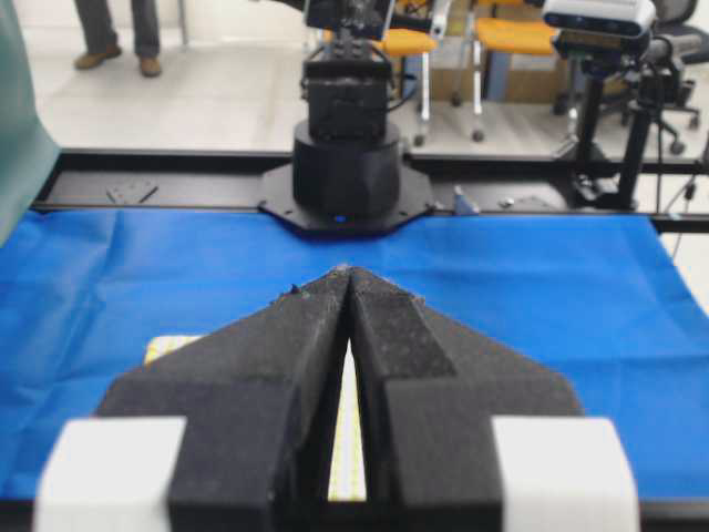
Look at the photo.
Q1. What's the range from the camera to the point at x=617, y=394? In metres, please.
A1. I'd estimate 0.554 m.

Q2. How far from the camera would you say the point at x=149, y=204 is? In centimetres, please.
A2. Around 81.8 cm.

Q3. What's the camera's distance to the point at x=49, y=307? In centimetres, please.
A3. 64.4 cm or so.

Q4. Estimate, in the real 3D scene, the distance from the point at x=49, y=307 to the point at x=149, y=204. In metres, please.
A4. Around 0.210 m, point to point.

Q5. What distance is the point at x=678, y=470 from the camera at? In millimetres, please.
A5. 490 mm or so.

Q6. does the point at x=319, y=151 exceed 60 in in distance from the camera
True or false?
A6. false

